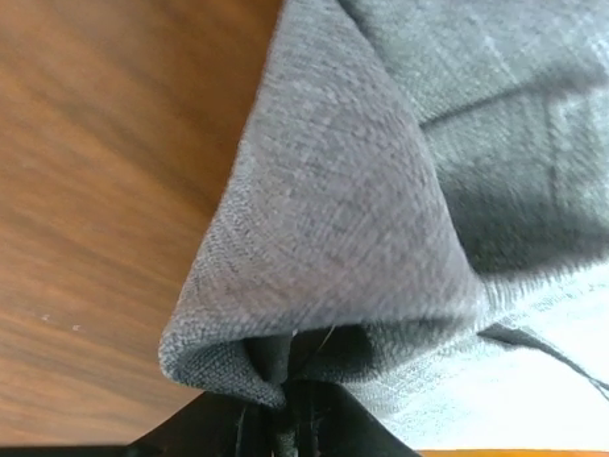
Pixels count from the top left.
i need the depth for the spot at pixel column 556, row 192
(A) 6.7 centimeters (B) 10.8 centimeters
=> (B)
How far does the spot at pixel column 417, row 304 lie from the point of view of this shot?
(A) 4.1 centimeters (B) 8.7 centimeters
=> (B)
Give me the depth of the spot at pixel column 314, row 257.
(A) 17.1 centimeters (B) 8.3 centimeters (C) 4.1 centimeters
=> (B)
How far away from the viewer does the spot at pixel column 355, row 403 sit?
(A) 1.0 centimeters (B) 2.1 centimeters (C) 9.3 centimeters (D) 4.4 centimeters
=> (C)
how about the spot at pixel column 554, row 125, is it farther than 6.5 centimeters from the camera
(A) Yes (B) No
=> (A)
